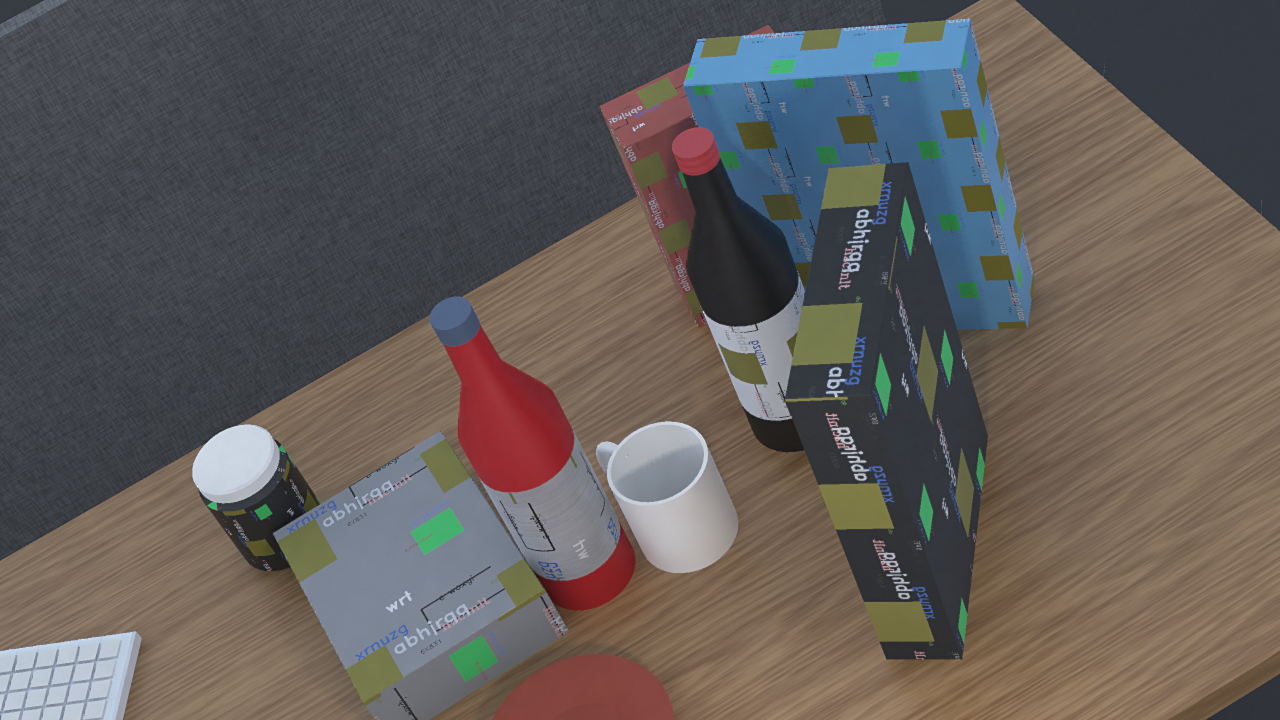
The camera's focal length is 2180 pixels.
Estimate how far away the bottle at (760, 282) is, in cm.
158.7
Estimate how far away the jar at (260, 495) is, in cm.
171.6
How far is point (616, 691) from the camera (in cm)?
158.7
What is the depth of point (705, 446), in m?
1.611
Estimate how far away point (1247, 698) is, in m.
2.222
